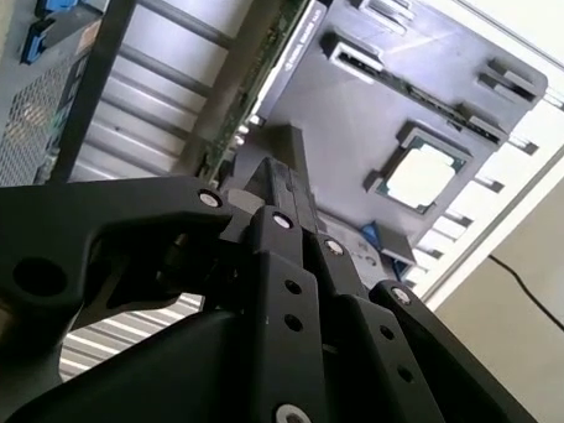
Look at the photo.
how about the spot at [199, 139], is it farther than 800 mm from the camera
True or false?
False
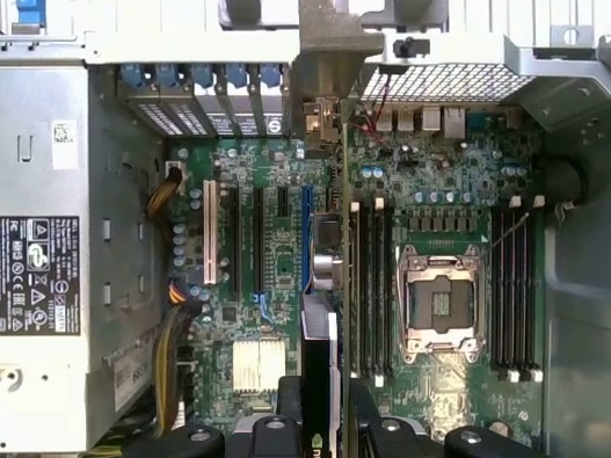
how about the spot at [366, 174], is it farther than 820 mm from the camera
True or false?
False
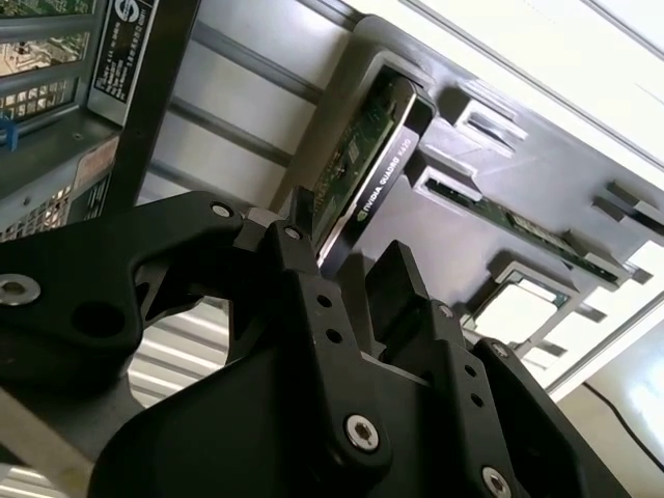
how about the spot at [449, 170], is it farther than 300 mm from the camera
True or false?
False
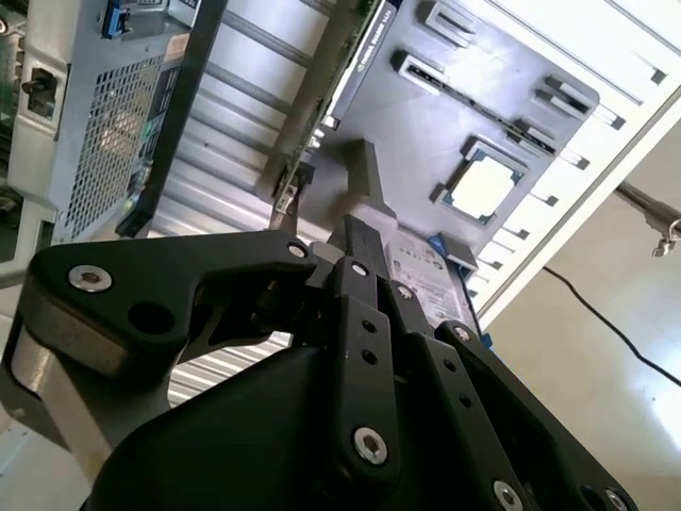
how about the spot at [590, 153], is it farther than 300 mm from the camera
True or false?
True
